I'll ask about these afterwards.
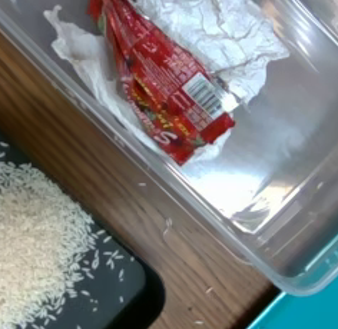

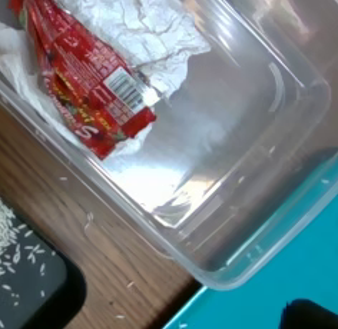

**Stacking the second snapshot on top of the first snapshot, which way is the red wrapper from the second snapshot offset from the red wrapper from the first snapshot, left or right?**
left

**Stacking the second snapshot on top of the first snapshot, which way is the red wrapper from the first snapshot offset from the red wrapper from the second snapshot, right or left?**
right

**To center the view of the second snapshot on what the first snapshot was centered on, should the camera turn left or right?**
left

